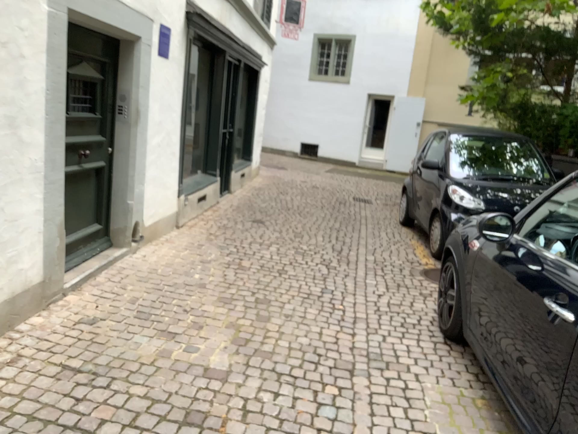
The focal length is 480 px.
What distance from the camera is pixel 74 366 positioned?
251 cm

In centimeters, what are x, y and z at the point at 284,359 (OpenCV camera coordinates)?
(0, 85, 289)

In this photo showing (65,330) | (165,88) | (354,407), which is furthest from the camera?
(165,88)

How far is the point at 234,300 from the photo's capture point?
144 inches

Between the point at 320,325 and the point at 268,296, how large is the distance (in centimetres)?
58

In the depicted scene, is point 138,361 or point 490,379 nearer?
point 138,361

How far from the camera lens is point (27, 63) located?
2660 millimetres

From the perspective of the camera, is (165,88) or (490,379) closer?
(490,379)

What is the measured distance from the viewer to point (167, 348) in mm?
2826

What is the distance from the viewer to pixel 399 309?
12.8ft

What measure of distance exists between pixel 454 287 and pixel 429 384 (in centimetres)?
81

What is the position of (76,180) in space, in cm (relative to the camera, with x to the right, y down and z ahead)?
(-159, -28, 371)

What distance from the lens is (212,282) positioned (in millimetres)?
3969

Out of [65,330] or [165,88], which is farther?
[165,88]

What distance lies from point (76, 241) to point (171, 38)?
224 centimetres

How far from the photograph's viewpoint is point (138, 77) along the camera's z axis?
4242 millimetres

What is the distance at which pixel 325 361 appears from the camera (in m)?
2.94

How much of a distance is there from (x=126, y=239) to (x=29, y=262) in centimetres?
155

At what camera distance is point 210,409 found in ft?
7.59

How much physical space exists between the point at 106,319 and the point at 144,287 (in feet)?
1.99

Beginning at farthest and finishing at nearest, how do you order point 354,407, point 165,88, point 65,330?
point 165,88 > point 65,330 > point 354,407

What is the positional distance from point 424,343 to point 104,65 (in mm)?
3234

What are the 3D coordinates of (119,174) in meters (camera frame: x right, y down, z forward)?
(-1.45, -0.38, 4.25)
